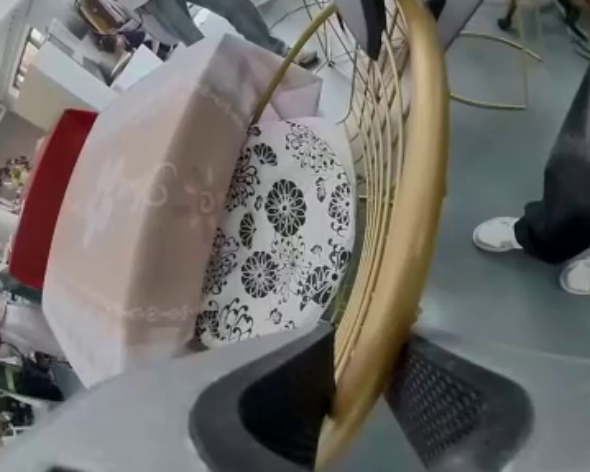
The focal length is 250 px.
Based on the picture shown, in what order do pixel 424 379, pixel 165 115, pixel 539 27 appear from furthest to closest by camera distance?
pixel 539 27, pixel 165 115, pixel 424 379

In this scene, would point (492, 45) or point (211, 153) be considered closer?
point (211, 153)

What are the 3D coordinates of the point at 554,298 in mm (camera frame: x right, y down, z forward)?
(737, 220, 477)

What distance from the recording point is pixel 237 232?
0.46m

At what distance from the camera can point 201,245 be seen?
377 millimetres

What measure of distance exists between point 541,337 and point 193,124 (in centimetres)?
97.9

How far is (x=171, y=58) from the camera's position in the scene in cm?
43.9

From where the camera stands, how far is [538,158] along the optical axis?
54.9 centimetres

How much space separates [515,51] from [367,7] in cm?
122.4

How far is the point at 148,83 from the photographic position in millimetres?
468

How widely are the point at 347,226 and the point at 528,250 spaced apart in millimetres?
601

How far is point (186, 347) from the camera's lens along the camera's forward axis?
35.9 cm

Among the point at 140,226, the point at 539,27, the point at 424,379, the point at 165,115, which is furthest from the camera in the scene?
the point at 539,27

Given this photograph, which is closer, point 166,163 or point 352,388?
point 352,388

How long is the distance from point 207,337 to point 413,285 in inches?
16.01

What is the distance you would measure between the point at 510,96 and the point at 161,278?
117.9cm

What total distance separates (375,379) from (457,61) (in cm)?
124.4

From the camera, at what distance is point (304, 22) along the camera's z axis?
1385 millimetres

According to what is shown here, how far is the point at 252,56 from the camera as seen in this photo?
40.3 centimetres

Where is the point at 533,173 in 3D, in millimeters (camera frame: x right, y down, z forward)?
(772, -189, 557)

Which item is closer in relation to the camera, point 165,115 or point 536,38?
point 165,115

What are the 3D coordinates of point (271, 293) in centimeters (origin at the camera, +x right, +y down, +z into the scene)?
(-3.7, 9.0, 39.5)

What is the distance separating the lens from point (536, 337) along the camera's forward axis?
0.49m
